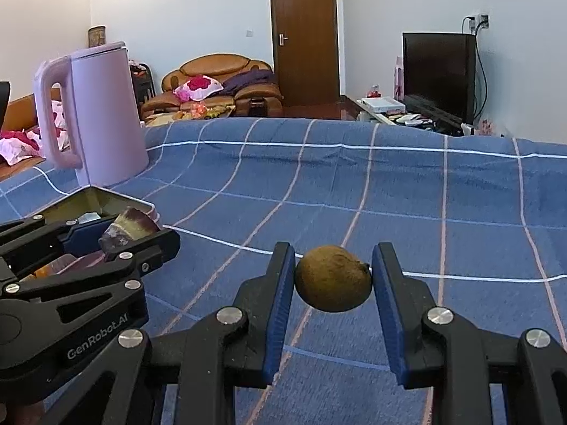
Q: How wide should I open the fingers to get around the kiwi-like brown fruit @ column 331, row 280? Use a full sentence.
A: To grasp the kiwi-like brown fruit @ column 331, row 280, the gripper must open about 0.027 m.
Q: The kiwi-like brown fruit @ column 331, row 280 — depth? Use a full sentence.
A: Judging by eye, the kiwi-like brown fruit @ column 331, row 280 is 0.108 m from the camera.
